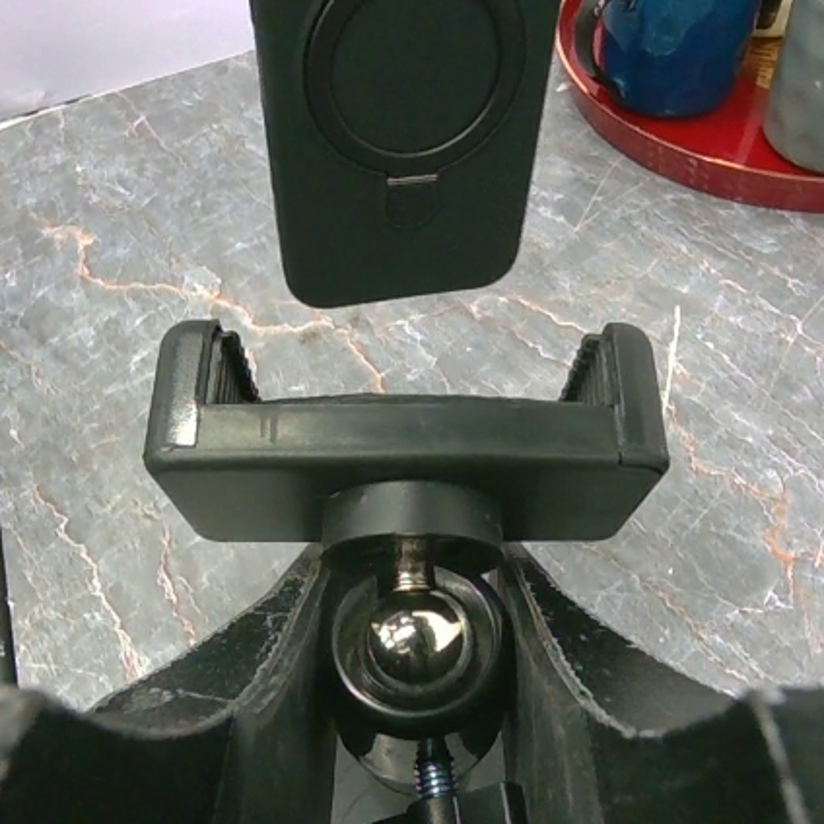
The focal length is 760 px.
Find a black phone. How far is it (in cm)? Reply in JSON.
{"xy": [403, 90], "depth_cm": 17.4}
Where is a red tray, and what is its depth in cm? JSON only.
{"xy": [718, 154], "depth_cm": 43.3}
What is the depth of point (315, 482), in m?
0.110
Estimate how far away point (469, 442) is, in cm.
10.6
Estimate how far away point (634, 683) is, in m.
0.079
